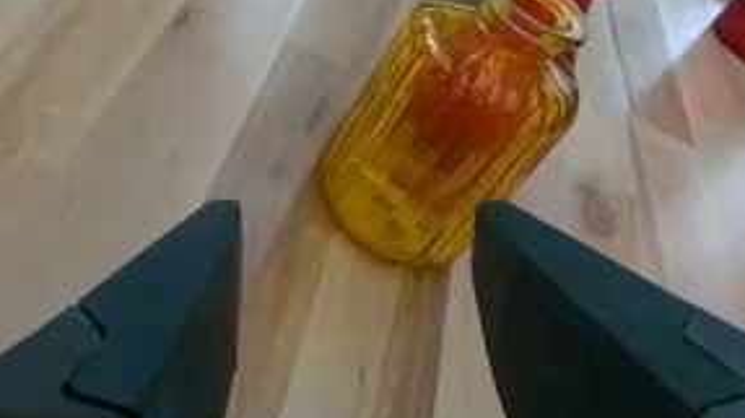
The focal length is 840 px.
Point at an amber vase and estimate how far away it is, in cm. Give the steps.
Location: (463, 112)
Endpoints: (386, 54), (528, 176)
Apparent span = sqrt((528 - 386)^2 + (176 - 54)^2) = 187 px
Real span ≈ 5.8 cm
Distance from the camera = focal length * real span / apparent span = 840 * 5.8 / 187 = 26.1 cm
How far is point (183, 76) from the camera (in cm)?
31.2
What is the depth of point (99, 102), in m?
0.28
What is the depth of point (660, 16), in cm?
57.3
